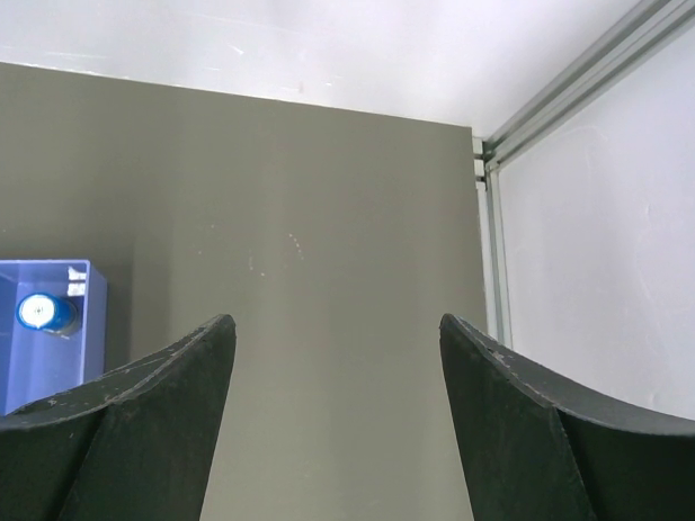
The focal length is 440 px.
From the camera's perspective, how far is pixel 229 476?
0.382 metres

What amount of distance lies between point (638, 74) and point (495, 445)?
0.401 m

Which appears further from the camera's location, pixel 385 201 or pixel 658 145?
pixel 385 201

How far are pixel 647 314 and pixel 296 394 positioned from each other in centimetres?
30.8

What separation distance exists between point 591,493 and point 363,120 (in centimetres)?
47.3

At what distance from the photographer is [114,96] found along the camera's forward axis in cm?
43.4

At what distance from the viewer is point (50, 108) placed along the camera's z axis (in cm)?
41.6

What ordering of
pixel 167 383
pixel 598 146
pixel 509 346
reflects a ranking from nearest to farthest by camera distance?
pixel 167 383 → pixel 598 146 → pixel 509 346

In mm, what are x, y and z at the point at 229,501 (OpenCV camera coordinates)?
(-102, 209, 377)

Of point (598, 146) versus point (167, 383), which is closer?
point (167, 383)

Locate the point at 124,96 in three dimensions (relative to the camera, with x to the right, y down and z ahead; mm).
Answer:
(-222, -164, 436)

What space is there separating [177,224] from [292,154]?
13.7 centimetres

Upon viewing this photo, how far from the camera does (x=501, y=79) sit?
0.444m

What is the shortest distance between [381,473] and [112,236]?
33.4 cm

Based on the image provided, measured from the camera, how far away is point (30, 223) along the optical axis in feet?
1.281

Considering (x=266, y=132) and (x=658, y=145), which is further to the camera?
(x=266, y=132)

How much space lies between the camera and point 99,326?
362mm

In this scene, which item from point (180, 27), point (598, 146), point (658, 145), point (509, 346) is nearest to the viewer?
point (658, 145)

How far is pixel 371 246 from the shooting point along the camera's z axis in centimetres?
46.3

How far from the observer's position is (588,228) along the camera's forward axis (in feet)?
1.376

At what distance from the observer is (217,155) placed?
0.446m

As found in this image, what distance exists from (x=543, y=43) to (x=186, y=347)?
1.373 ft

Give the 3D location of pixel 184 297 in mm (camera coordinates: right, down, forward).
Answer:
(-151, 34, 407)
